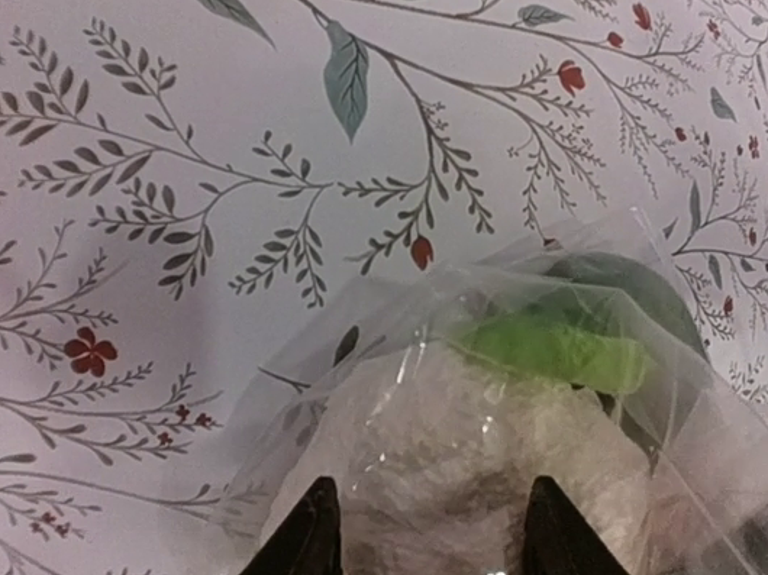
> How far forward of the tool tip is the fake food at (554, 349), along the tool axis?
Roughly 2.9 centimeters
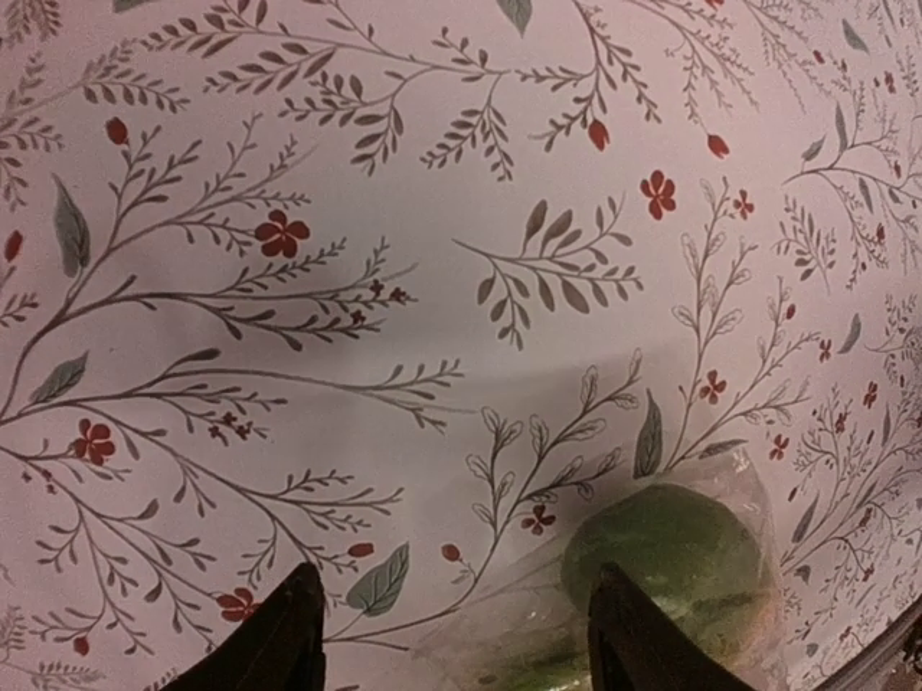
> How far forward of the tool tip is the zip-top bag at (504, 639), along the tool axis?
Roughly 4.2 centimeters
